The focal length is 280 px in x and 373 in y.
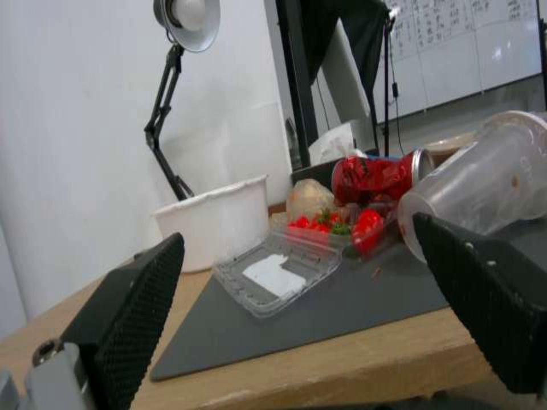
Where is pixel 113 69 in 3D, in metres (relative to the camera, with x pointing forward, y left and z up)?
(0.830, 0.489, 0.318)

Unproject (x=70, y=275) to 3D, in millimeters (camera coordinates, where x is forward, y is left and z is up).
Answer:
(912, 680, -164)

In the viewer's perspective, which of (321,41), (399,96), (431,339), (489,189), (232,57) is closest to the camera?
(431,339)

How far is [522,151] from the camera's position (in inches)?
10.20

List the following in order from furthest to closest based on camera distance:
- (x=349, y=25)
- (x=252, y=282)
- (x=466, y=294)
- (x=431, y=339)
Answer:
(x=349, y=25), (x=252, y=282), (x=431, y=339), (x=466, y=294)

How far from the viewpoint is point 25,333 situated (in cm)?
44.3

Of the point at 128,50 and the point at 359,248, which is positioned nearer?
the point at 359,248

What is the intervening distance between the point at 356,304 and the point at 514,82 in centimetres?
313.6

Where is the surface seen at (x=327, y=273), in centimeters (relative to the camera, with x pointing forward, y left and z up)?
(28.3, -5.3, -4.9)

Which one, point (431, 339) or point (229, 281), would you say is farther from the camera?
point (229, 281)

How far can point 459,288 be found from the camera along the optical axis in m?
0.092

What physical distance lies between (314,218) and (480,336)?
335 mm

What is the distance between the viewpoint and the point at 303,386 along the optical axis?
180 millimetres

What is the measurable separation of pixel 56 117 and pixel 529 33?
337.1cm

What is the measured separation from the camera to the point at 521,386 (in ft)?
0.234

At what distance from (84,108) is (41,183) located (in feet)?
0.773

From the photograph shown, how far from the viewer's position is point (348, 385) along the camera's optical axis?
0.177 m

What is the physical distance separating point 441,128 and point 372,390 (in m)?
3.232

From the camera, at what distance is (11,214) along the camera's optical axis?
88.9 centimetres

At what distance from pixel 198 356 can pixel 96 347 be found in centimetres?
18.5

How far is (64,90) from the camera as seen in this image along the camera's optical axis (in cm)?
84.0

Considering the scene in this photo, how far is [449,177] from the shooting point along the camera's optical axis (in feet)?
0.847

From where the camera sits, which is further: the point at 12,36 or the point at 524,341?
the point at 12,36
